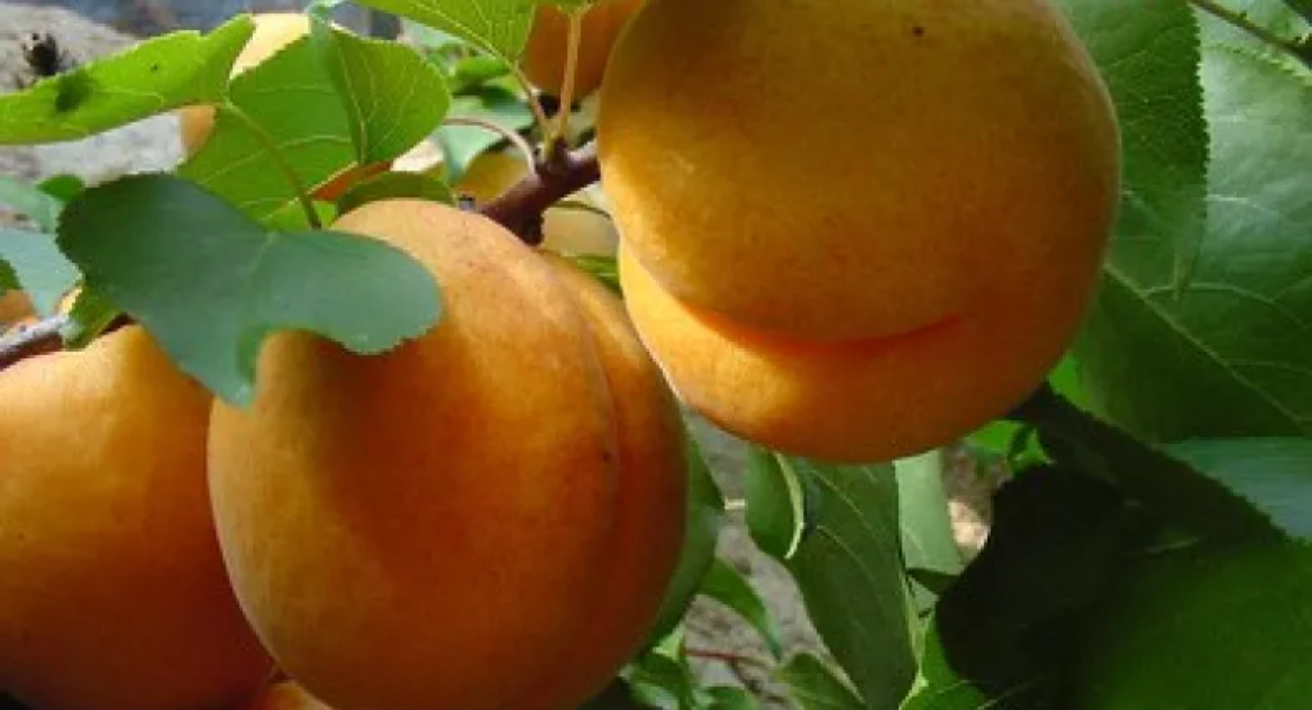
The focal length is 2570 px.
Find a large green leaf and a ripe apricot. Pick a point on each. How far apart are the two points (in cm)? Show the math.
Large green leaf: at (236, 277), depth ≈ 24.9 cm
Ripe apricot: at (857, 374), depth ≈ 25.3 cm
Gap across the image ≈ 6.1 cm
Depth gap = 25.3 - 24.9 = 0.4 cm
Distance = √(gap across the image² + depth gap²) = √(6.1² + 0.4²) = 6.1 cm
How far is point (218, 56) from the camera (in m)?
0.288
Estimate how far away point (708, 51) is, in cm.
24.9
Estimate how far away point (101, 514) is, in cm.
28.2
